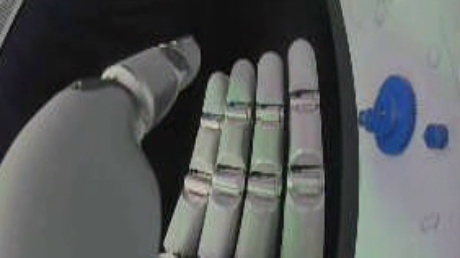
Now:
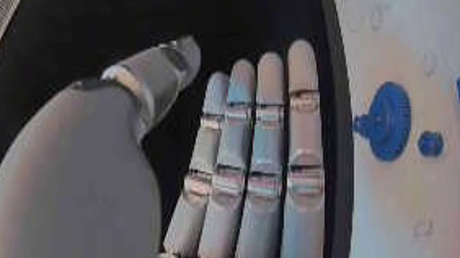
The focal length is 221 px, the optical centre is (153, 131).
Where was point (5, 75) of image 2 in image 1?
[8, 76]
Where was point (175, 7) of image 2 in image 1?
[177, 5]
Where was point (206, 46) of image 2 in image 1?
[206, 46]
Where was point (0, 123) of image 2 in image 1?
[3, 123]
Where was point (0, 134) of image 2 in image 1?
[3, 134]
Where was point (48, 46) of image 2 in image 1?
[50, 46]
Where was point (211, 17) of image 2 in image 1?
[213, 14]
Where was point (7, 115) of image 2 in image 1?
[10, 115]
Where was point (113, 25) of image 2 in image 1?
[115, 24]
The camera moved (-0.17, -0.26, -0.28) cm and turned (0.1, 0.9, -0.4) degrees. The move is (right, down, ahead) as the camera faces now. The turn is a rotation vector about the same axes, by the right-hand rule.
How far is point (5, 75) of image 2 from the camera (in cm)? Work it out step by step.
Match in image 1: (8, 76)
Lens distortion: too large to triangulate
Depth ≈ 103.1 cm
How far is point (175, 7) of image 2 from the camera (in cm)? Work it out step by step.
Match in image 1: (177, 5)
Lens distortion: too large to triangulate
Depth ≈ 71.2 cm
